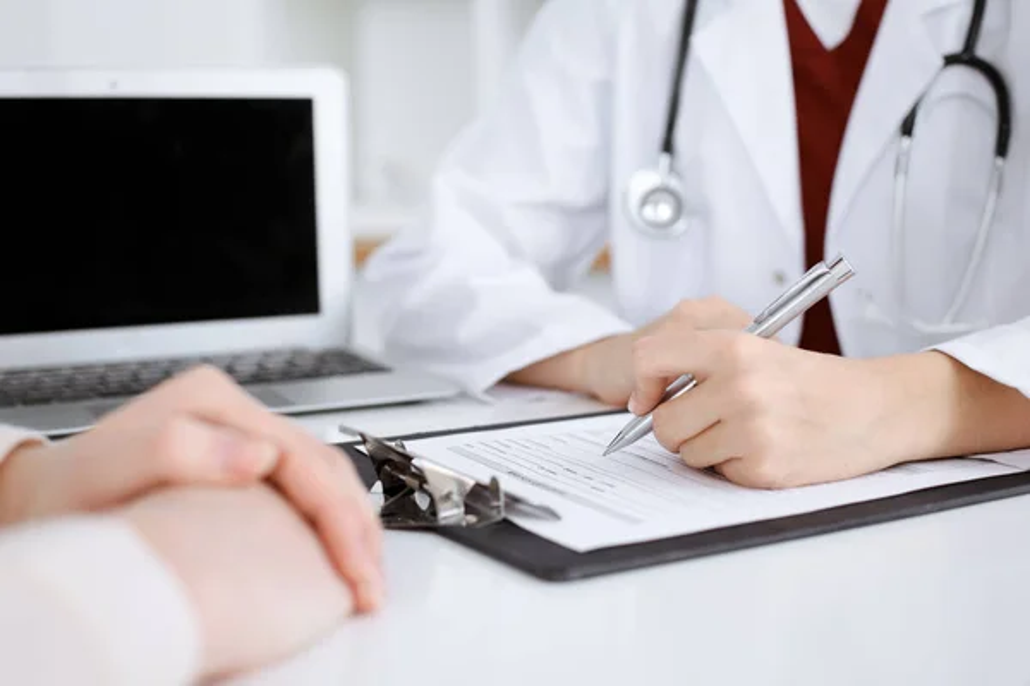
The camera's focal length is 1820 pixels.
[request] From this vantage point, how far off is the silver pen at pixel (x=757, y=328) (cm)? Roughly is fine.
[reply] The camera is 82cm from the silver pen at pixel (x=757, y=328).
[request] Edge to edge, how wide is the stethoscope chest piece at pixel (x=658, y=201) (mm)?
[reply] Around 37mm across.
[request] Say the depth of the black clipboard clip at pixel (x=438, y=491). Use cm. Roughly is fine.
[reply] The camera is 73cm from the black clipboard clip at pixel (x=438, y=491).
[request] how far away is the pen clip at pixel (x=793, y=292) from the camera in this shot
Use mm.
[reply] Approximately 804mm.
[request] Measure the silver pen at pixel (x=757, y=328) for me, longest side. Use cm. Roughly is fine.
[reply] Around 14cm long.
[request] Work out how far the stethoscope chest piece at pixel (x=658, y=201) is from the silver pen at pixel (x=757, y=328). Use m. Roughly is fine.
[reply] approx 0.37m
